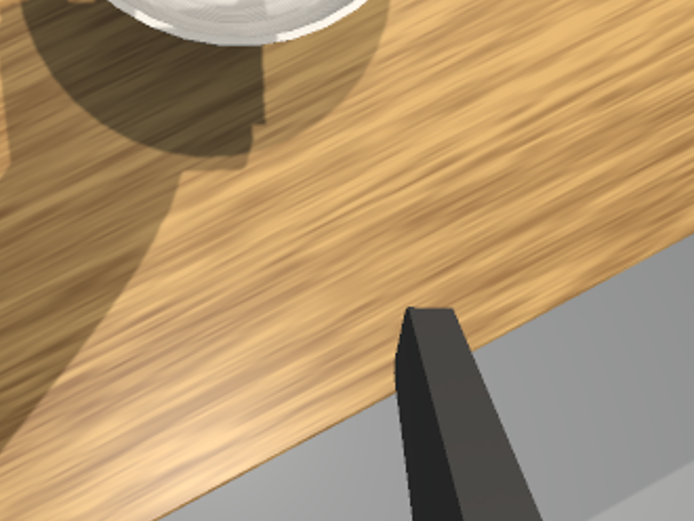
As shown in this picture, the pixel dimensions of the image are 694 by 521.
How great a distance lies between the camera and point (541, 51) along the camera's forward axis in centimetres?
33.7

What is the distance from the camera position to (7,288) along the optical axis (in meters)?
0.290

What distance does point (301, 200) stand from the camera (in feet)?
1.036

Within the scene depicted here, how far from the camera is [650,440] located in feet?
4.195

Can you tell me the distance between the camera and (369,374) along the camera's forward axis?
32.5 cm

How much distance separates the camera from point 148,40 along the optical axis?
299 millimetres

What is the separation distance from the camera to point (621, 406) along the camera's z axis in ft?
4.151

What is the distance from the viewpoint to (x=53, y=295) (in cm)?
29.4
